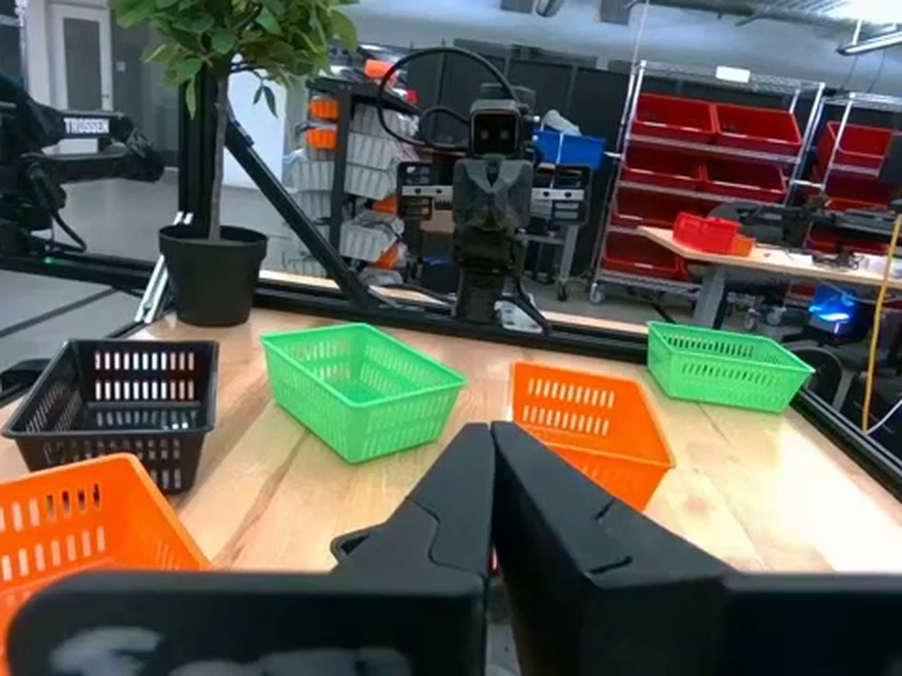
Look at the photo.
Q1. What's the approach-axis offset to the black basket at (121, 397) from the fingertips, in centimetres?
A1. 33.7 cm

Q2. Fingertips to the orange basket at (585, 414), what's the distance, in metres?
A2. 0.440 m

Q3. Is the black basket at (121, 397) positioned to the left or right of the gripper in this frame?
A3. left

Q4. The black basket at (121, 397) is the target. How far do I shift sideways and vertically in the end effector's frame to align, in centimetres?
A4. left 25.2 cm / down 15.2 cm

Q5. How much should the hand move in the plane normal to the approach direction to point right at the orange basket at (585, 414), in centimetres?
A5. right 12.6 cm / down 18.8 cm

